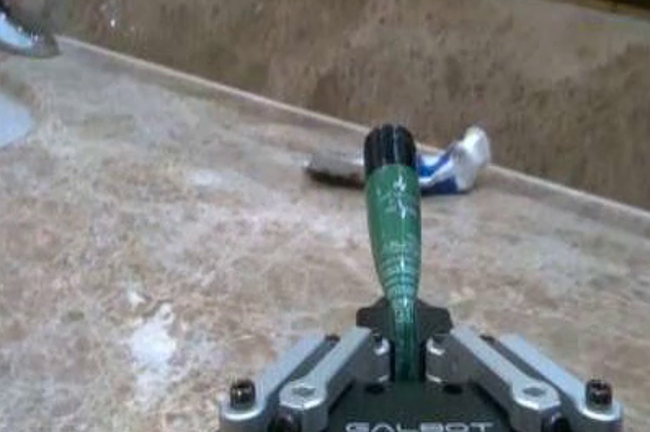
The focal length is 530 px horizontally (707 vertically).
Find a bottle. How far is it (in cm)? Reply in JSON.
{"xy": [394, 224], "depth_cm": 22.4}
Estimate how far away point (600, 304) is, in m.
0.320
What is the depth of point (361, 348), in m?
0.158
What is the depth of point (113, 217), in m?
0.313
